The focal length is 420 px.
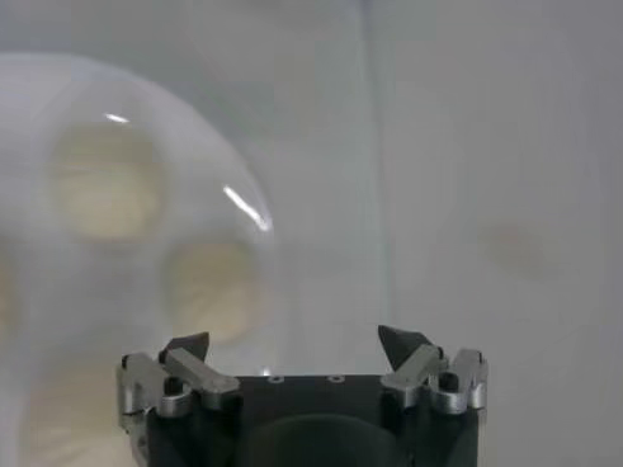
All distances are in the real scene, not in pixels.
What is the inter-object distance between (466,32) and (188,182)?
34.2cm

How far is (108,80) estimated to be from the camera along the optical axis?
31.7 cm

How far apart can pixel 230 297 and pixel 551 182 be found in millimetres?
314

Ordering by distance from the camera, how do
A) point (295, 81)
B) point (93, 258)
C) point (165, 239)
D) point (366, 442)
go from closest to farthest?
1. point (366, 442)
2. point (93, 258)
3. point (165, 239)
4. point (295, 81)

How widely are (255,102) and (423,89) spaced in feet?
0.647

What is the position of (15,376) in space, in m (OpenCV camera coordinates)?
(-0.181, 0.087, 0.238)

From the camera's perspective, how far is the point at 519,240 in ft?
1.380

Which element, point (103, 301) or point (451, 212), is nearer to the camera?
point (103, 301)

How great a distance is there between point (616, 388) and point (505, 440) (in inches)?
4.38

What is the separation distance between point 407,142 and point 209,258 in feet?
0.921

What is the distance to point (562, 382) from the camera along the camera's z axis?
392 millimetres

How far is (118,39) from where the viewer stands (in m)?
0.334

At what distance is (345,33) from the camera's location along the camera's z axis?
0.503 metres

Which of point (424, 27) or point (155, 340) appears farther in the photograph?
point (424, 27)

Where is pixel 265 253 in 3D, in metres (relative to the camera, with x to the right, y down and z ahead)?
(-0.045, 0.019, 0.401)

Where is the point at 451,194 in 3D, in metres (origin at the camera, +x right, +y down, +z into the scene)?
(0.150, -0.042, 0.467)

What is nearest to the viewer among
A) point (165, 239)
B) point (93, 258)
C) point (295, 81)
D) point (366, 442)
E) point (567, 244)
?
point (366, 442)

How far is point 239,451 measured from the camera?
0.415ft

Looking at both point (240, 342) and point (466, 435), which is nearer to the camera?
point (466, 435)

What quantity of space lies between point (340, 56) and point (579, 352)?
38.9 cm

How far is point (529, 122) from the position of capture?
421mm

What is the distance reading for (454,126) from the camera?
467 millimetres

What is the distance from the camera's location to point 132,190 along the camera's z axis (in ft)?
1.029
